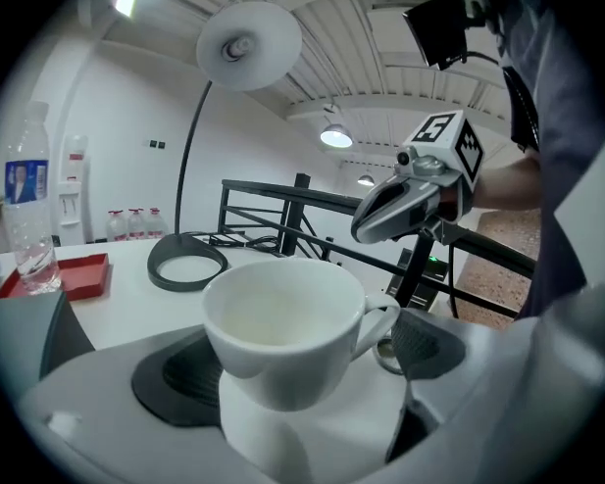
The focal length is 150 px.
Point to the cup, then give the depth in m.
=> [282, 328], 0.12m
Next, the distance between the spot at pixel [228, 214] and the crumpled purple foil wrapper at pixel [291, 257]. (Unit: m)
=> I can't tell, because I don't see any crumpled purple foil wrapper.
